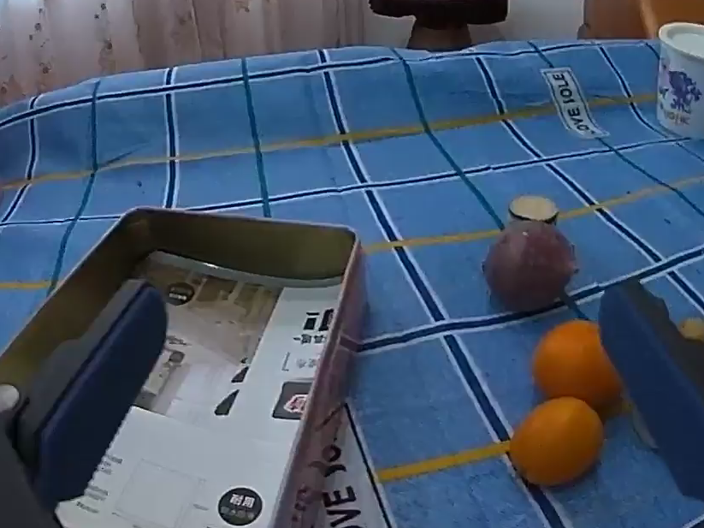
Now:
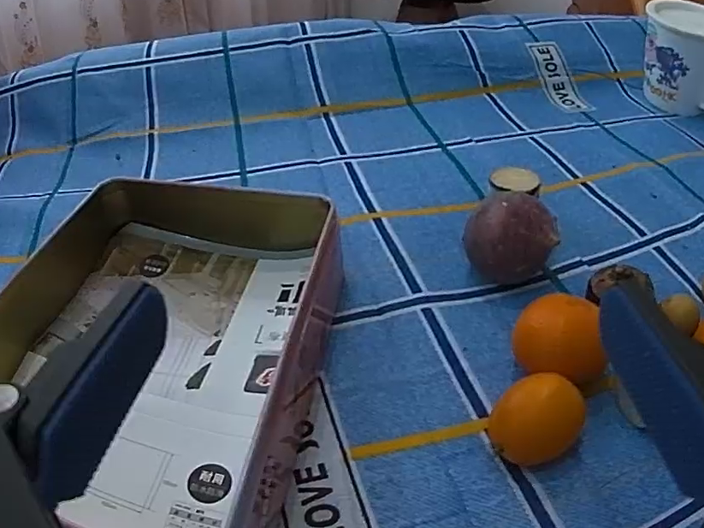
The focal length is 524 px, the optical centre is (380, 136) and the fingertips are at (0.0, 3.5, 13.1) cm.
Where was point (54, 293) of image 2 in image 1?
[79, 319]
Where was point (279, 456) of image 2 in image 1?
[307, 480]
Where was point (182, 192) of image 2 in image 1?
[207, 221]
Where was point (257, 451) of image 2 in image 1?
[292, 475]
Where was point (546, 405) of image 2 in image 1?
[565, 428]
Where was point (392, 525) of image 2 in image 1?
out of view
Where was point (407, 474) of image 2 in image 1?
[432, 496]
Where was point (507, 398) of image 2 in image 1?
[528, 422]
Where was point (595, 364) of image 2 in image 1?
[612, 389]
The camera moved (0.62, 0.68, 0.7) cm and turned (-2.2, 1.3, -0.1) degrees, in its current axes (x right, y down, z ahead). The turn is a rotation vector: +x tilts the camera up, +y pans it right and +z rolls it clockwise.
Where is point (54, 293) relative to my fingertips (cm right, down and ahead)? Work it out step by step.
Same point in image 1: (79, 319)
Lens distortion: too large to triangulate
Depth: about 23.6 cm
Right of the camera: about -17.8 cm
Down from the camera: about 8.6 cm
Offset = (right, down, depth) - fingertips = (-17.8, 8.6, 23.6) - (0.0, 3.5, 13.1) = (-17.8, 5.1, 10.5) cm
Would closing now pinch that exact spot? no
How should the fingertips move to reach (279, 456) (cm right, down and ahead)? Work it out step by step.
Same point in image 1: (307, 480)
Lens distortion: too large to triangulate
Depth: about 16.2 cm
Right of the camera: about -3.7 cm
Down from the camera: about 11.6 cm
Offset = (right, down, depth) - fingertips = (-3.7, 11.6, 16.2) - (0.0, 3.5, 13.1) = (-3.7, 8.1, 3.1) cm
Would closing now pinch that exact spot? no
